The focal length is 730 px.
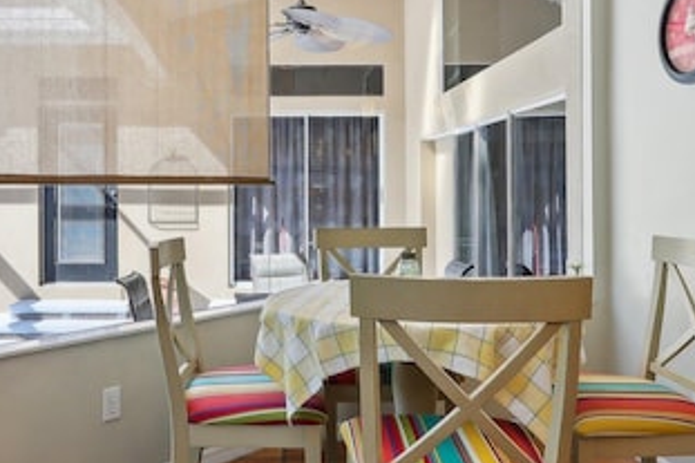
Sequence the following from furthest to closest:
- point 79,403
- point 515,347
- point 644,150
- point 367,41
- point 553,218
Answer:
point 367,41, point 553,218, point 644,150, point 79,403, point 515,347

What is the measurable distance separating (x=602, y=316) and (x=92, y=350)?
7.33 feet

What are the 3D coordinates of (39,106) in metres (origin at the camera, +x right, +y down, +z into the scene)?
(-1.06, -0.43, 2.40)

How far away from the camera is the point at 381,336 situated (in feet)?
6.42

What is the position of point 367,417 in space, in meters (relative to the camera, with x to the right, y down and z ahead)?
(0.04, 0.40, 1.64)

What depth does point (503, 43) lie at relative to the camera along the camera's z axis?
14.1ft

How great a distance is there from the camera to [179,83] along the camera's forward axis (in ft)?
9.33

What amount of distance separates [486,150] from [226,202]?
2015 millimetres

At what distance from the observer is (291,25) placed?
360 centimetres

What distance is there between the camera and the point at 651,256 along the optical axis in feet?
9.66

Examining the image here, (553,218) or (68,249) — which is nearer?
(68,249)

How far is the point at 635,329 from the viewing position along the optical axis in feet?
10.4

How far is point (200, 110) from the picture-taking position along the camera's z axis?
2.93 meters

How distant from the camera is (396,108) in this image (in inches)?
215

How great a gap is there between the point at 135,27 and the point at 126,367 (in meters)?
1.28

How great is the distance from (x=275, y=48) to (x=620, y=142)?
1.61 meters

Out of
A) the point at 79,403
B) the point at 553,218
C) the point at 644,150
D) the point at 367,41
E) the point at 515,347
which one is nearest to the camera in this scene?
the point at 515,347

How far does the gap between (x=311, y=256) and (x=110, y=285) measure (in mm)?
1473

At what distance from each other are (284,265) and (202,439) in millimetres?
1718

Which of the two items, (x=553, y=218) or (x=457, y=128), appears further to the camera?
(x=457, y=128)

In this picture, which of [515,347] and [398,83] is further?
[398,83]

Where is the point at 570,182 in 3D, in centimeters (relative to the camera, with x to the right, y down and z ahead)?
(105, -24, 352)

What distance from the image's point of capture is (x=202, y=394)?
2.30 metres
